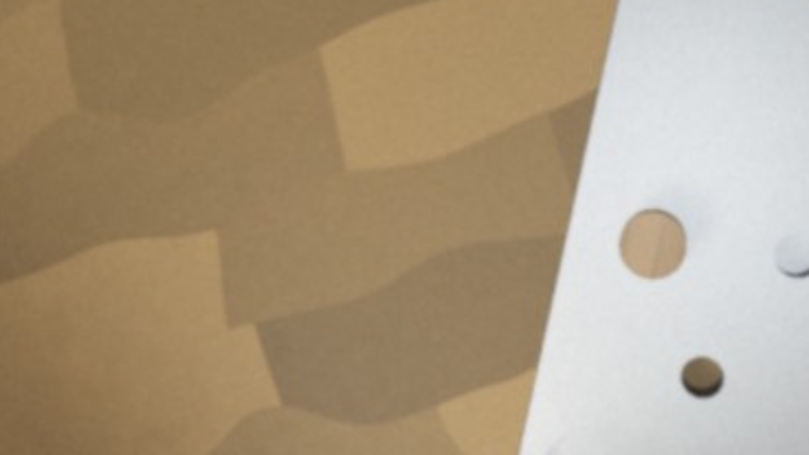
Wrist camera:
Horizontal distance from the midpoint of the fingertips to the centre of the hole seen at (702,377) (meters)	0.02
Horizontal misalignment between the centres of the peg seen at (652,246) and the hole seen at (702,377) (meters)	0.03
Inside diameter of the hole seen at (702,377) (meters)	0.01
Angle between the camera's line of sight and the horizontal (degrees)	74
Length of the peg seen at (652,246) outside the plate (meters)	0.01
